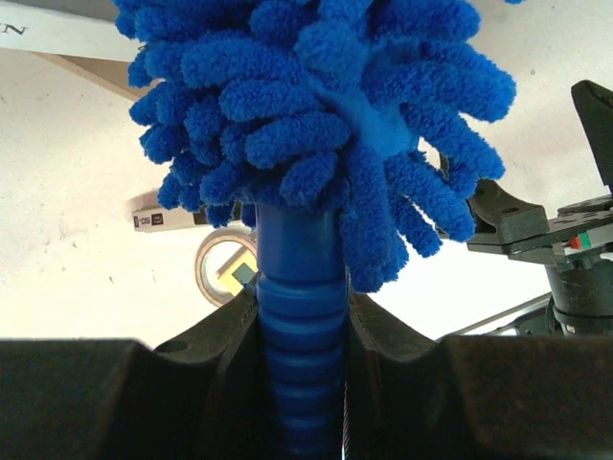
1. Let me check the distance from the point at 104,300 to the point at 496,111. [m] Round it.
0.52 m
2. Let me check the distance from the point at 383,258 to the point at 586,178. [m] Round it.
0.48 m
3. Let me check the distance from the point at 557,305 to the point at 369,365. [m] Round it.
0.21 m
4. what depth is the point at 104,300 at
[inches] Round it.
19 in
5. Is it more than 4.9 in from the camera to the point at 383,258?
Nope
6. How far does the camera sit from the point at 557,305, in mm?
218 mm
